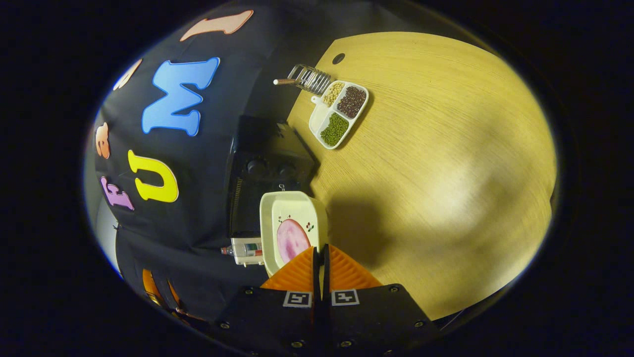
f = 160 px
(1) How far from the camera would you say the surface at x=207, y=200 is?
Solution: I'd say 26.0 inches.
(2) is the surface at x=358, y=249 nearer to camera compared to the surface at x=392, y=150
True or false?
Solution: false
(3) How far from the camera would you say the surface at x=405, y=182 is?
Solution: Estimated at 7.4 inches.
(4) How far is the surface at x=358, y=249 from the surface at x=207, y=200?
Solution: Around 29.8 inches, point to point.
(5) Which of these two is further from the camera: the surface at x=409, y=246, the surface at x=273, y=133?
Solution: That's the surface at x=273, y=133.
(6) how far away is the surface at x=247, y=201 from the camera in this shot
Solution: It's 13.8 inches away.
